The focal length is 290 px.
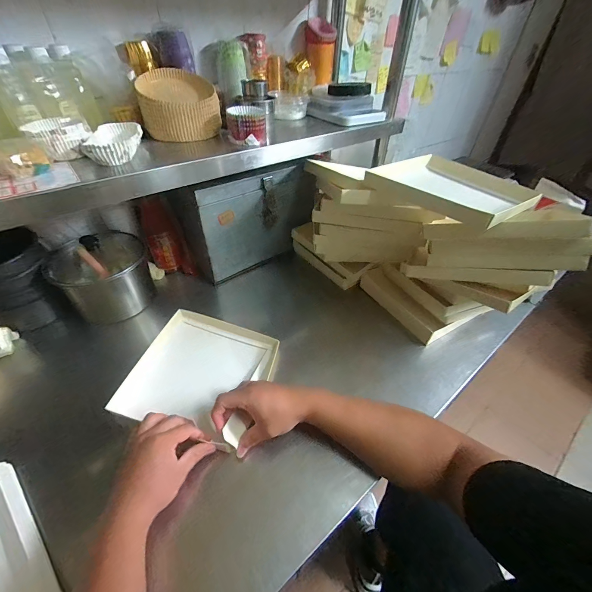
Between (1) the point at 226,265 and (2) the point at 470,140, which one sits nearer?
(1) the point at 226,265

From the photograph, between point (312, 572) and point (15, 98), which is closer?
point (15, 98)

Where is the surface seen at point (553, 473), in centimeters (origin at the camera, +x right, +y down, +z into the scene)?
(113.0, 77.7, 126.9)

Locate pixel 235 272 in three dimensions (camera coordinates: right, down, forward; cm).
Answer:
(-15.8, -6.2, 76.3)

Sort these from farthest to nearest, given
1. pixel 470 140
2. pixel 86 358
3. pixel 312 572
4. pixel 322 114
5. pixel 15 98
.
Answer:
pixel 470 140 > pixel 312 572 > pixel 322 114 > pixel 86 358 > pixel 15 98

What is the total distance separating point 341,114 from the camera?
698 millimetres

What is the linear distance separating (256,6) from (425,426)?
0.954 metres

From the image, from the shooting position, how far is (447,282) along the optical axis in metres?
0.552

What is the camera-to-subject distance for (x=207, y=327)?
60.9cm

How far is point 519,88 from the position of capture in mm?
1630

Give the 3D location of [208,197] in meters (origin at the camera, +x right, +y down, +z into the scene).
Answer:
(-0.182, -0.206, 0.603)

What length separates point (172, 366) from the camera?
1.784 ft

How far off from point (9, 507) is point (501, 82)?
227.6 centimetres

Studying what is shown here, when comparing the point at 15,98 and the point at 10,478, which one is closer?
the point at 10,478

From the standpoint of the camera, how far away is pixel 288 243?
0.819m

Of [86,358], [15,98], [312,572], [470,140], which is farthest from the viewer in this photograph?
[470,140]

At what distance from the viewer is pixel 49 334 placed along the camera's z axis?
644mm

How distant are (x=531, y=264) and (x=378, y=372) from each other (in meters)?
0.320

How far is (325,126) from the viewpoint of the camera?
0.742m

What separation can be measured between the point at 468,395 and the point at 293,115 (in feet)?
4.695

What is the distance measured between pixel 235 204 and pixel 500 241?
0.515 metres

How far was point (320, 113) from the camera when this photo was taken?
735 millimetres

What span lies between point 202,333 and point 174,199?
0.344m
